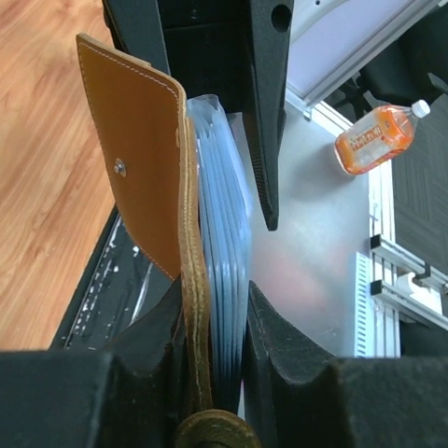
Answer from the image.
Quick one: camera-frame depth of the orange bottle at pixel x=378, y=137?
0.812m
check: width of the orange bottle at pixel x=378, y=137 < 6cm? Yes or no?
no
